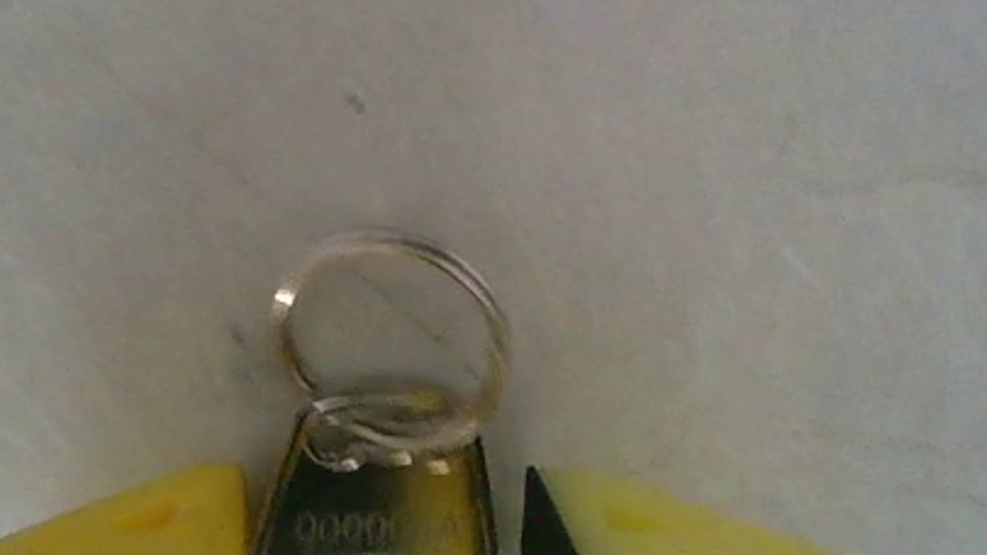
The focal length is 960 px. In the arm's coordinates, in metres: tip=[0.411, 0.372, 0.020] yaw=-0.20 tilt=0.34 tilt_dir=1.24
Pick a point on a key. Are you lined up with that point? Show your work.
Key: pixel (374, 531)
Where the gripper would land: (391, 517)
Gap right in the image ≈ -0.001 m
Gap up in the image ≈ 0.002 m
Image right, in the arm's axes = (cos(yaw), sin(yaw)) = (cos(-0.20), sin(-0.20)) = (0.980, -0.199)
Image up, in the arm's axes = (-sin(yaw), cos(yaw)) = (0.199, 0.980)
Move = gap right · image right + gap up · image up = -0.001 · (0.980, -0.199) + 0.002 · (0.199, 0.980) = (-0.001, 0.002) m
Goal = tip + move = (0.411, 0.372) + (-0.001, 0.002) = (0.410, 0.374) m
Distance to move = √((-0.001)² + 0.002²) = 0.002 m
Lined up (within 0.02 m)? 0.002 < 0.02, so yes
